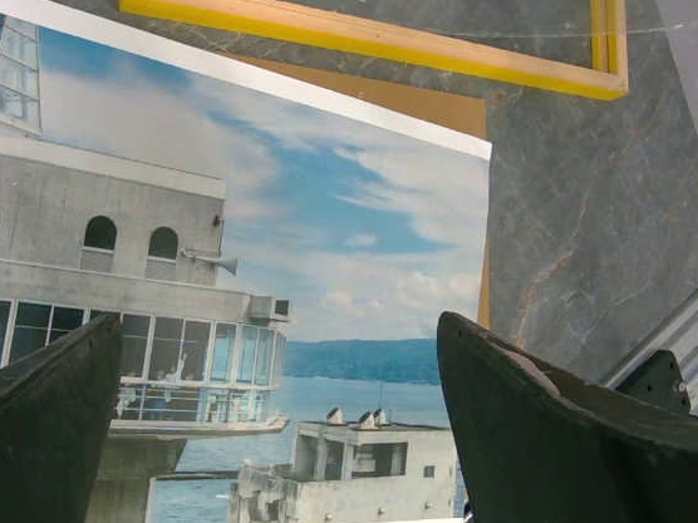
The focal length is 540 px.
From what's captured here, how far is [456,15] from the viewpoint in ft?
1.415

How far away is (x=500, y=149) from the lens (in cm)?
45.1

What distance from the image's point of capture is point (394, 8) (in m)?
0.399

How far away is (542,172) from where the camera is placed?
1.565 feet

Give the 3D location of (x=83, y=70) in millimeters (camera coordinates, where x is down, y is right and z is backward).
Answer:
(-104, -144, -278)

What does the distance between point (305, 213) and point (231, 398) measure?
4.89 inches

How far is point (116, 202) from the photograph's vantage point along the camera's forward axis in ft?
0.937

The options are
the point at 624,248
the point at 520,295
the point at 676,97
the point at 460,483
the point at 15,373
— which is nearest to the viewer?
the point at 15,373

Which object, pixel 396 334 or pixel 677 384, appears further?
pixel 677 384

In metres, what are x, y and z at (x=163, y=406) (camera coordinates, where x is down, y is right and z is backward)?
(0.083, -0.106, -0.297)

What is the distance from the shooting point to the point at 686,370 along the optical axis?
57.5 cm

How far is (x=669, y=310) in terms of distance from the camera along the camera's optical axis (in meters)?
0.567

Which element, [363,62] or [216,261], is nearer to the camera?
[216,261]

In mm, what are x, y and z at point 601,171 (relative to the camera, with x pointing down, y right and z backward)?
(-82, 227, -520)

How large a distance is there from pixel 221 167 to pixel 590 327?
0.359 meters

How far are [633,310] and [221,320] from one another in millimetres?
403

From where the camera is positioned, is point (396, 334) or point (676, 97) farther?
point (676, 97)

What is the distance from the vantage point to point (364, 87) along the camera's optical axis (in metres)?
0.378

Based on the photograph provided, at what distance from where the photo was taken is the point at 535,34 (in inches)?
18.85

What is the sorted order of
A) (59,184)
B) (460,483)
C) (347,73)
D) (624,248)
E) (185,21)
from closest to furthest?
1. (59,184)
2. (185,21)
3. (347,73)
4. (460,483)
5. (624,248)

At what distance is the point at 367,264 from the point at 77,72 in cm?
21.3

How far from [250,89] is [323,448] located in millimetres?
233

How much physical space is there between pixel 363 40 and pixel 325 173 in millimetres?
92
